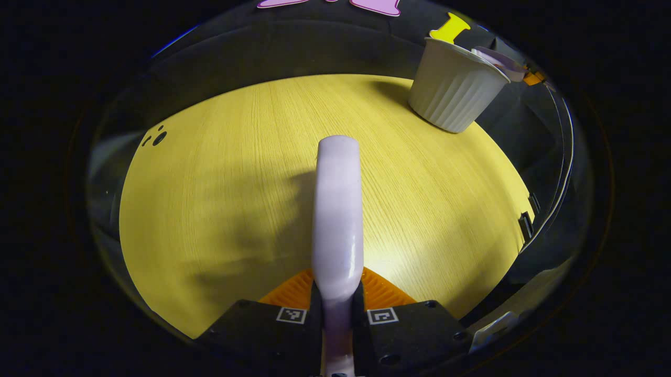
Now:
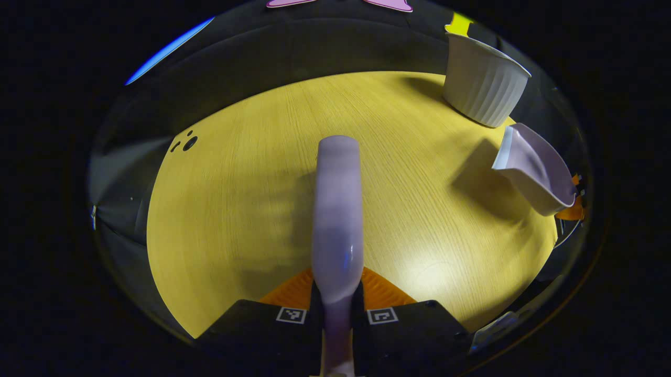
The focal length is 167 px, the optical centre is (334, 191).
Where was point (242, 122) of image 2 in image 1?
[210, 120]
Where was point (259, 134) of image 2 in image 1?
[223, 132]
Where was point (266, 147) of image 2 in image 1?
[227, 146]
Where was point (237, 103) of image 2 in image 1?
[208, 100]
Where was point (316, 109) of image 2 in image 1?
[278, 110]
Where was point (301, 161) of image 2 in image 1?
[257, 159]
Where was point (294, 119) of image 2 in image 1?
[257, 119]
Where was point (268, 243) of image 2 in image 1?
[223, 236]
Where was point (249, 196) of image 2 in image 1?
[208, 191]
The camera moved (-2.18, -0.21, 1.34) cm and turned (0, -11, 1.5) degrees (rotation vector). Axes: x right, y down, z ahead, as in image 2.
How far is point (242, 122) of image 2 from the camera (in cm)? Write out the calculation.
In image 1: (210, 120)
Lens distortion: too large to triangulate
Estimated depth ≈ 25.3 cm
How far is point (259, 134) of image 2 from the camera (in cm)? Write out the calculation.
In image 1: (223, 132)
Lens distortion: too large to triangulate
Estimated depth ≈ 23.4 cm
